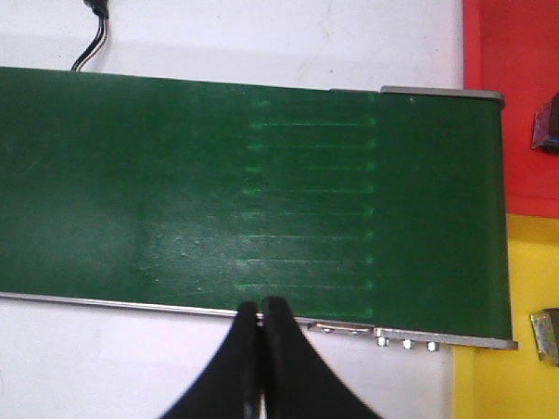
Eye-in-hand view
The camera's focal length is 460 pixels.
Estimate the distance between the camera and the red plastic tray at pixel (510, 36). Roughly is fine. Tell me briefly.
Roughly 38 centimeters.
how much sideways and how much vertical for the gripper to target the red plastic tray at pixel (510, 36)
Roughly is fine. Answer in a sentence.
You'd go 20 centimeters to the right and 7 centimeters up.
